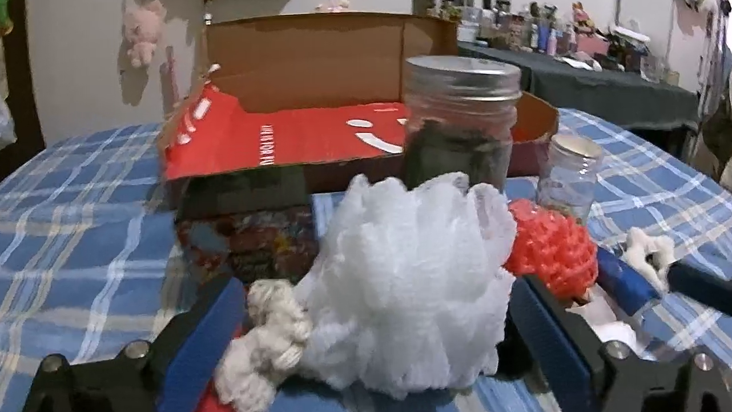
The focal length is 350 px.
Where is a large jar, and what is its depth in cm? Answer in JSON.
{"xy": [458, 120], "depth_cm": 14.9}
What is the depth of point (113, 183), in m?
0.291
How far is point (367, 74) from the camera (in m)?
0.499
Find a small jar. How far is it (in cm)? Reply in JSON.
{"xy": [570, 172], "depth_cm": 20.2}
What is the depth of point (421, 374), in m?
0.110
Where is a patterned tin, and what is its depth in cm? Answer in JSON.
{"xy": [249, 240], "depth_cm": 15.7}
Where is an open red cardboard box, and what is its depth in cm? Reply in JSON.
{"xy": [318, 126], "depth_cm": 43.2}
